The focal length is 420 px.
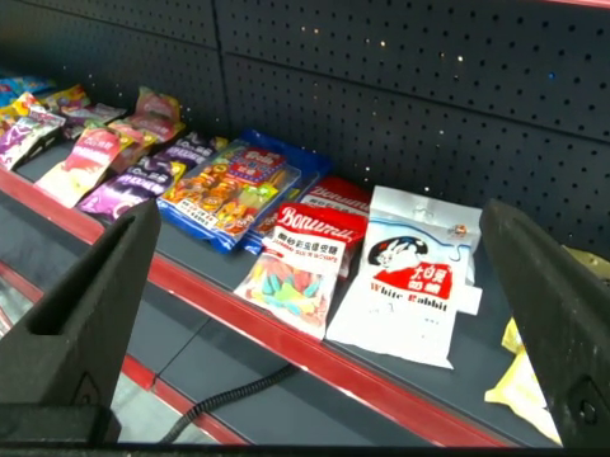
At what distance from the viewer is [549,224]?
22.83 inches

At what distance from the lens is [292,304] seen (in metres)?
0.499

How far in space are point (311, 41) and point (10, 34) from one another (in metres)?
0.845

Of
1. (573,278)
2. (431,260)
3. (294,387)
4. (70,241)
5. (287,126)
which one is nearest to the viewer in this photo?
(573,278)

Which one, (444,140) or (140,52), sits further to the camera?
(140,52)

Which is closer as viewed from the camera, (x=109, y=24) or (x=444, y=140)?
(x=444, y=140)

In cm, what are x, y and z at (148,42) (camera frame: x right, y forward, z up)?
(-28.8, 75.8, 34.2)

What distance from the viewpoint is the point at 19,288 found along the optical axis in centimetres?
112.1

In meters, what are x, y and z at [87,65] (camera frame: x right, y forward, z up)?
(-0.477, 0.898, 0.357)

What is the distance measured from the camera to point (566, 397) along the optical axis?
0.293 ft

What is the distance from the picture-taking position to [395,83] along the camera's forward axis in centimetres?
56.7

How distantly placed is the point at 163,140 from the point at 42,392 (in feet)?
2.520

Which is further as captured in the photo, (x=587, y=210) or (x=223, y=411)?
(x=223, y=411)

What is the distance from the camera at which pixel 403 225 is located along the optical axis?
54.2 cm

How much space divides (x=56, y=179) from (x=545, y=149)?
733 mm

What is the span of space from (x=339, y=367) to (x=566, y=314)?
0.412 meters

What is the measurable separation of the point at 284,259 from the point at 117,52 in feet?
1.959

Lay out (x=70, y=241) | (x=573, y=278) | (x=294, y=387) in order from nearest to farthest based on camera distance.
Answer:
1. (x=573, y=278)
2. (x=294, y=387)
3. (x=70, y=241)

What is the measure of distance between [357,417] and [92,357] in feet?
2.716

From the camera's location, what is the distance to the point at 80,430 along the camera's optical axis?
0.061 metres

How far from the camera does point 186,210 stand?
600 millimetres

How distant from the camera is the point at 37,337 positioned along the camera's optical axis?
75 mm

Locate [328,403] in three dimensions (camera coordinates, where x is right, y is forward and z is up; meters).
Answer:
(0.047, 0.839, -0.350)
